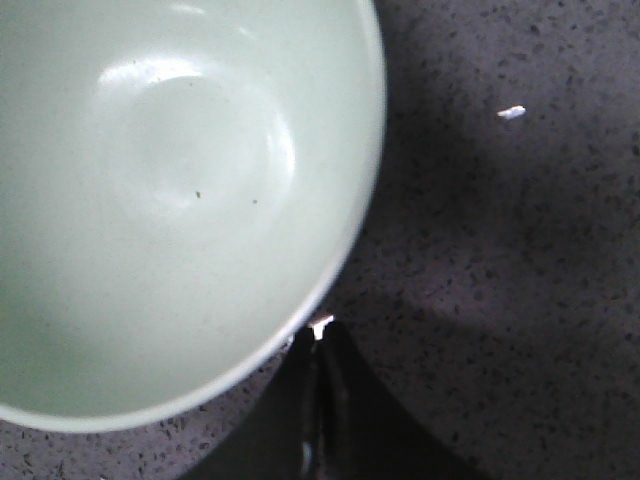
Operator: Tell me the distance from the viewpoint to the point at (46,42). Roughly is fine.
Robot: 15 cm
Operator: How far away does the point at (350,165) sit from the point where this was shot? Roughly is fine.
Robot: 11 cm
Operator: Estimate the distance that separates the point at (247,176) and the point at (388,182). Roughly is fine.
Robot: 4 cm
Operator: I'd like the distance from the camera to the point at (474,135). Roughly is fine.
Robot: 15 cm
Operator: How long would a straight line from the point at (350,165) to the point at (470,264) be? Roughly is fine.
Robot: 6 cm
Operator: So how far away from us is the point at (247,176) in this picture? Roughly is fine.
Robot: 15 cm
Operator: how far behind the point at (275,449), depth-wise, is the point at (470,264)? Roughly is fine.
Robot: 8 cm
